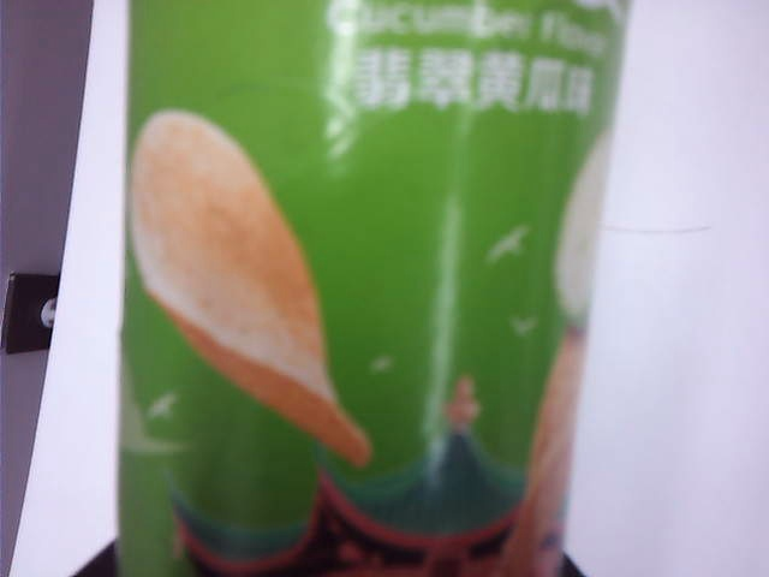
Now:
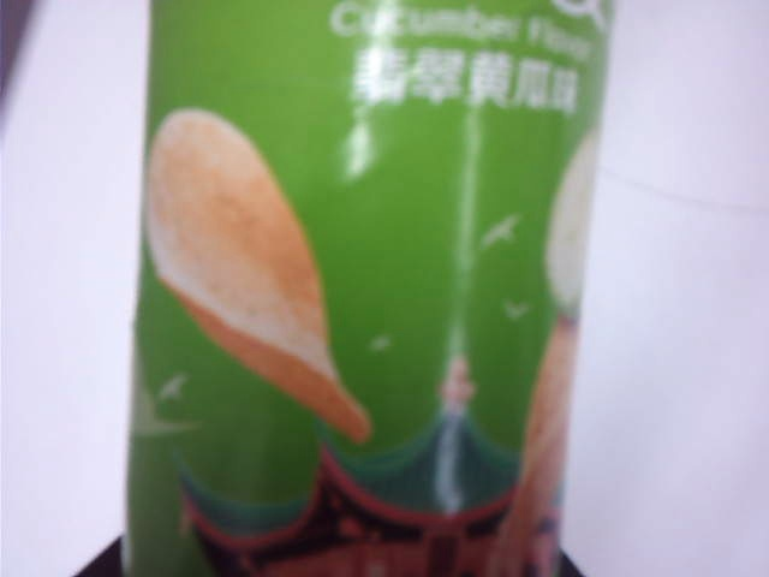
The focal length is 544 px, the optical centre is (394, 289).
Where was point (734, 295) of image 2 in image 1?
[688, 308]
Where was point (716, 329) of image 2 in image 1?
[678, 341]
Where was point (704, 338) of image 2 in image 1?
[669, 350]
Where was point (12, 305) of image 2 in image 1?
[94, 409]
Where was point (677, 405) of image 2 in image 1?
[656, 414]
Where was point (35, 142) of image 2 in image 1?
[93, 274]
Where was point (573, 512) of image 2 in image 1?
[582, 522]
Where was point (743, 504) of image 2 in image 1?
[734, 495]
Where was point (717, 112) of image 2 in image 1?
[643, 151]
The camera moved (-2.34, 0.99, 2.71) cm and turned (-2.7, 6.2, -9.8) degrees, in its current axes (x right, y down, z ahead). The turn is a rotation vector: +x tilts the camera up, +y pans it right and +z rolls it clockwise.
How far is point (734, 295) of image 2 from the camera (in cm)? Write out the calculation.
Same point in image 1: (688, 308)
Lens distortion: small
Without the rotation = (688, 308) rotated by (2.7, -6.2, 9.8) degrees = (611, 324)
Parallax in x = 611 - 734 = -123 px
Pixels from centre = 611 - 394 = 217 px
Depth = (focal length * move right - pixels from centre * move ahead) / parallax = (544 * (-2.34) - 217 * 2.71) / (-123) = (-1272.96 - 588.07) / (-123) = -1861.03 / (-123) = 15.1 cm
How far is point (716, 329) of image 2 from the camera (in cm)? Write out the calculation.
Same point in image 1: (678, 341)
Lens distortion: small
Without the rotation = (678, 341) rotated by (2.7, -6.2, 9.8) degrees = (596, 354)
Parallax in x = 596 - 716 = -120 px
Pixels from centre = 596 - 394 = 202 px
Depth = (focal length * move right - pixels from centre * move ahead) / parallax = (544 * (-2.34) - 202 * 2.71) / (-120) = (-1272.96 - 547.42) / (-120) = -1820.38 / (-120) = 15.2 cm
